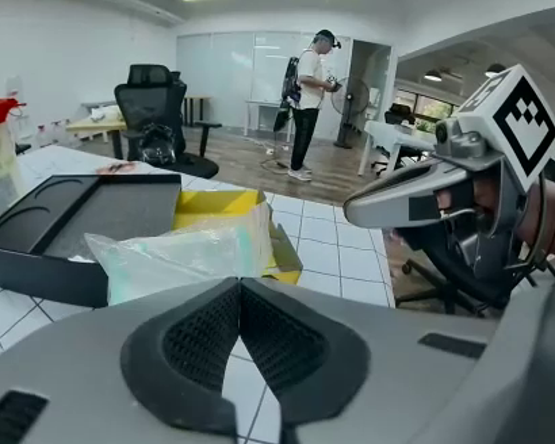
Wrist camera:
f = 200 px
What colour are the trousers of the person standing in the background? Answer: The standing person's trousers are black.
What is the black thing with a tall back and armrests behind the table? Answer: An office chair
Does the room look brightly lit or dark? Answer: The room looks brightly lit.
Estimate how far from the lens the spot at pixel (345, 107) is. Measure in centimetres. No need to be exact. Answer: It's about 401 cm away.
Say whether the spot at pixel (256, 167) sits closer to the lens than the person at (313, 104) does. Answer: no
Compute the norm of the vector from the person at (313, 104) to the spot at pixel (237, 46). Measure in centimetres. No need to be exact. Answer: They're about 334 cm apart.
